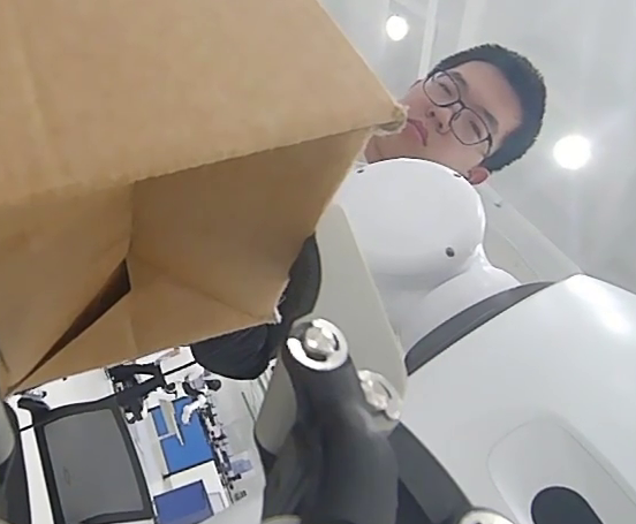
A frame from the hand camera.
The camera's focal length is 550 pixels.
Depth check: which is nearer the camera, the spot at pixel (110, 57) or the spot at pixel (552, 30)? spot at pixel (110, 57)
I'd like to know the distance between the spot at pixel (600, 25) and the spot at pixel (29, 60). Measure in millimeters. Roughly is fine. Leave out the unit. 4513
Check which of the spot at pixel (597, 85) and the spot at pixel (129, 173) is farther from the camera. spot at pixel (597, 85)
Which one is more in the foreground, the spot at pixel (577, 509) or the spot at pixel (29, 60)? spot at pixel (29, 60)
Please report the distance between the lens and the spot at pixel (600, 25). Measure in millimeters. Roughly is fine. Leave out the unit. 3945
